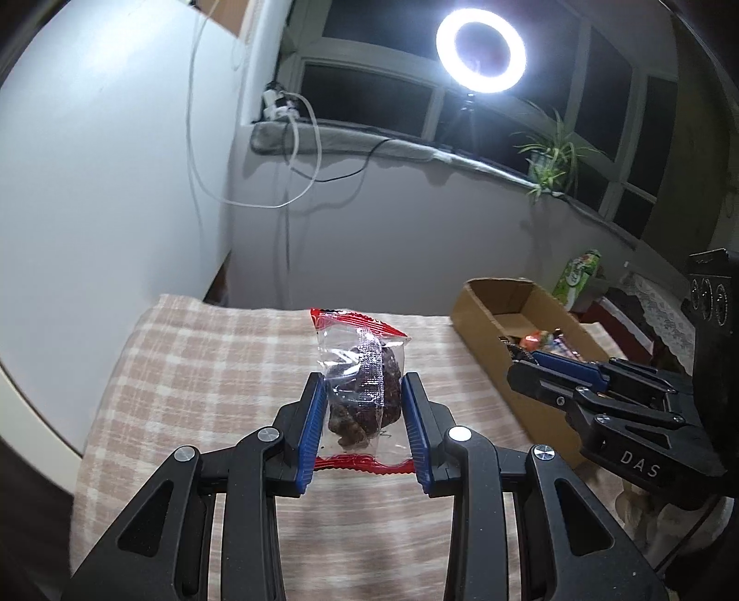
camera-to-point x=332, y=422 distance (cm)	11.0
sensor-to-point x=524, y=199 distance (cm)	67.7
depth at point x=258, y=392 (cm)	22.9
point x=487, y=386 depth (cm)	28.6
point x=249, y=234 depth (from camera) (cm)	65.2
closer to viewer point x=511, y=286 vs point x=360, y=382	point x=360, y=382
line length point x=258, y=392 to point x=524, y=199 (cm)	80.7
